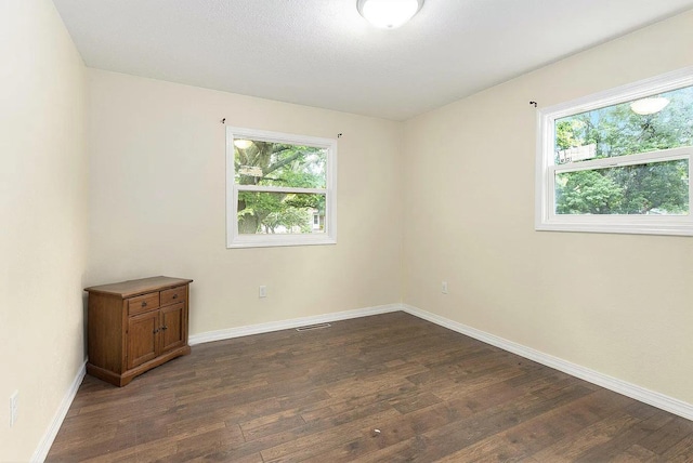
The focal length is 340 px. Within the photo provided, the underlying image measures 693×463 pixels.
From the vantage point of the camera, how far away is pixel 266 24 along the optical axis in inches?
89.4

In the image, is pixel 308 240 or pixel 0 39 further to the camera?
pixel 308 240

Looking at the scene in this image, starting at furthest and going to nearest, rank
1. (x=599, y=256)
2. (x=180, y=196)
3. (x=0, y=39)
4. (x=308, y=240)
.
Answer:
(x=308, y=240) > (x=180, y=196) > (x=599, y=256) > (x=0, y=39)

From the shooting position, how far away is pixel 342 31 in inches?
93.3

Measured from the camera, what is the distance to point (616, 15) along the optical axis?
2.16m

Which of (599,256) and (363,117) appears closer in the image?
(599,256)

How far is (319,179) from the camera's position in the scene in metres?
4.13

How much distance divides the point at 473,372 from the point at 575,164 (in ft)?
6.14

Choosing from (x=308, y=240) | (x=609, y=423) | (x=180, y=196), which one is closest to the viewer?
(x=609, y=423)

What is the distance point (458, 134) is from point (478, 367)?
2376mm

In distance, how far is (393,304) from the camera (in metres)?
4.62

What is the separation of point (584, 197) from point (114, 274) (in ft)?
13.2

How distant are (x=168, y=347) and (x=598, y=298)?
11.3 ft

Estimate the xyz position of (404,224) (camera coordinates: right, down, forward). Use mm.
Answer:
(776, -94, 4613)

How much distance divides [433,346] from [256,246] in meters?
2.07

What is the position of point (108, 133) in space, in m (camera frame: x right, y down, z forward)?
(-2.06, -0.85, 2.99)

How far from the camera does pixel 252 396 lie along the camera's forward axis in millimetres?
2375

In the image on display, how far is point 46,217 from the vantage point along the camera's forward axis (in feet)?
6.12

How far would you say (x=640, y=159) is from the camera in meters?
2.42

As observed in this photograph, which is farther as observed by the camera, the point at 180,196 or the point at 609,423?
the point at 180,196

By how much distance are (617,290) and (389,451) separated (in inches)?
78.7

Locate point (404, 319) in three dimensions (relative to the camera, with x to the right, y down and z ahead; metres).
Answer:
(0.71, 1.08, 4.20)

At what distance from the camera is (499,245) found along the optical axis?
3348mm
